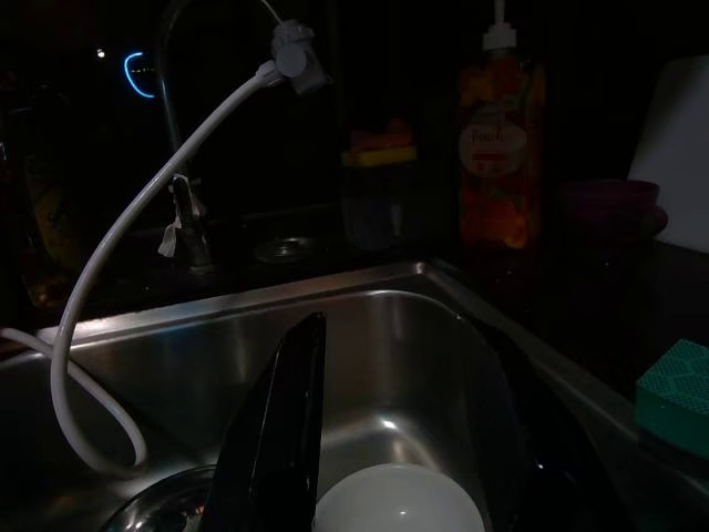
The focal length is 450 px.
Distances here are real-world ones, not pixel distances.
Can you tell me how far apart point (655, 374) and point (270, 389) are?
0.747ft

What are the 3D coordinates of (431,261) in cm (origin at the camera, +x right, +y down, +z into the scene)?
(9.0, 0.0, 50.2)

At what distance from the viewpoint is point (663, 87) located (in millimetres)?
470

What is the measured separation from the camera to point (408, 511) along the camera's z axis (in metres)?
0.387

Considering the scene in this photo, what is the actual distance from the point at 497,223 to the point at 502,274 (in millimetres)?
68

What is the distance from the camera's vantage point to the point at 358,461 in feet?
1.507

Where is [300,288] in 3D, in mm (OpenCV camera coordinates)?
(-56, 31, 485)

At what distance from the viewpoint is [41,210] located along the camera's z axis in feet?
1.425

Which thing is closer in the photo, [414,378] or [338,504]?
[338,504]

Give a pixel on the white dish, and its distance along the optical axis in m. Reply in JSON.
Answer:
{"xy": [399, 509], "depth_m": 0.390}

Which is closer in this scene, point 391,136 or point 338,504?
point 338,504

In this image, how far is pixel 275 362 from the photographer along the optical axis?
0.284ft

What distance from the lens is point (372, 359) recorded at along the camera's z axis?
0.487m

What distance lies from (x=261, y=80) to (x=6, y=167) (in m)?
0.261

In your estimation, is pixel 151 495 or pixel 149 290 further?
pixel 149 290

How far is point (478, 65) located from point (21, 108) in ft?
1.476

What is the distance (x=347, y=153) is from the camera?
1.735ft

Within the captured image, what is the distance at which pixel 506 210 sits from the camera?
462 mm
